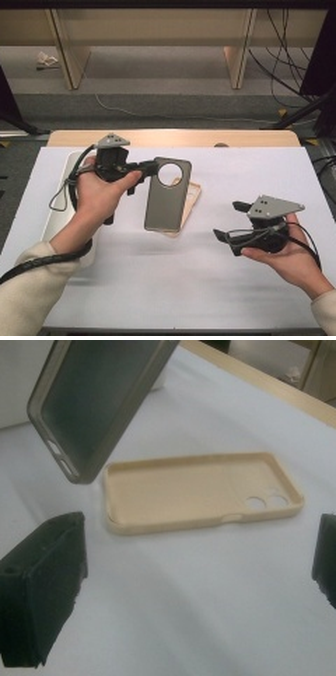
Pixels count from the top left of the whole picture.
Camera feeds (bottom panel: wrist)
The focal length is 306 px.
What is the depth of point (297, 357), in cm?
230.8
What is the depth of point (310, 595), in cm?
20.8
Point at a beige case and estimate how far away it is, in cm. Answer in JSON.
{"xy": [202, 490], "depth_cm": 27.3}
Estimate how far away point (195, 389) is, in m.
0.411
